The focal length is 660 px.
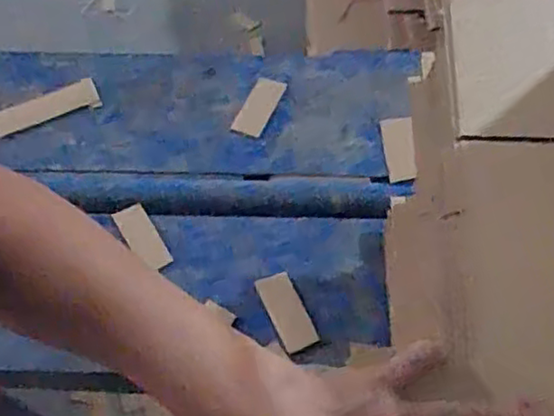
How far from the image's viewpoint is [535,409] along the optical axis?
37.0 centimetres

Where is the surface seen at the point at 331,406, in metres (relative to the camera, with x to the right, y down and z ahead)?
(0.026, 0.096, 0.317)

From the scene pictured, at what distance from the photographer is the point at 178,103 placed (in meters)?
0.790

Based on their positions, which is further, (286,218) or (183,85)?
(183,85)

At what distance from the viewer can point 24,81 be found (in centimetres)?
81.5

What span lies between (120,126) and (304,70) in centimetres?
22.9

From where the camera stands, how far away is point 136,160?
0.757m

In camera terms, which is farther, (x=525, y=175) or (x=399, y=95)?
(x=399, y=95)

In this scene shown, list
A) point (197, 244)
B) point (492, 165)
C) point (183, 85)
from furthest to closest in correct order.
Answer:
point (183, 85)
point (197, 244)
point (492, 165)

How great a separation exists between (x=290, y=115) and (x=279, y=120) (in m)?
0.014

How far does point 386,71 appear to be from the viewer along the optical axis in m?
0.787

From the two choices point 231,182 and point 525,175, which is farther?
point 231,182

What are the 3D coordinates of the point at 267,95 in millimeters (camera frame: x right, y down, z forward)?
(-11, -134, 786)

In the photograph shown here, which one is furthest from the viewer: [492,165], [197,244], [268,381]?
[197,244]

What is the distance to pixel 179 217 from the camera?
72.3 centimetres

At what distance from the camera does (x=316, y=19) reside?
5.854ft

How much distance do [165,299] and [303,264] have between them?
1.212ft

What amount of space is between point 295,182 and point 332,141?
66 mm

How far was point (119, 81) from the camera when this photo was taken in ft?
2.611

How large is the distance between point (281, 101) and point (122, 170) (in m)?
0.201

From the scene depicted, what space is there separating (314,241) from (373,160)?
0.402 ft

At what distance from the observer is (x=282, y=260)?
69.7cm

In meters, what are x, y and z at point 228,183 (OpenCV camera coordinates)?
(-0.055, -0.028, 0.743)
